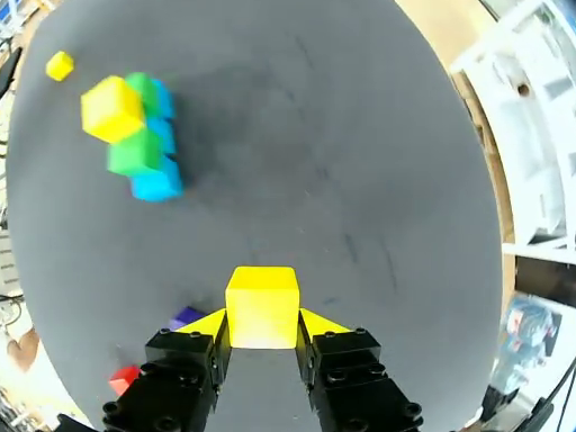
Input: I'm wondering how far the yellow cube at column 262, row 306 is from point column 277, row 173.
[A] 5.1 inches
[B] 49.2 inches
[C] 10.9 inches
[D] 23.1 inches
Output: A
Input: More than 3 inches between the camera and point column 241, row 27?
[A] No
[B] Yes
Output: B
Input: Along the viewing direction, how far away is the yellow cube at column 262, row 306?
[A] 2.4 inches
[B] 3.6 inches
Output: B
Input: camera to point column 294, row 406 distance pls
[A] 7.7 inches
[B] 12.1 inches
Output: A
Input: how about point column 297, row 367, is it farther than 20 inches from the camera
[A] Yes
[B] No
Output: B
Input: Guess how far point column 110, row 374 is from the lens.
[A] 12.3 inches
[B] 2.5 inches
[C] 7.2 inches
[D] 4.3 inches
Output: C
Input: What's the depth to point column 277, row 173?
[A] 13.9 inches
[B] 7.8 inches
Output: B
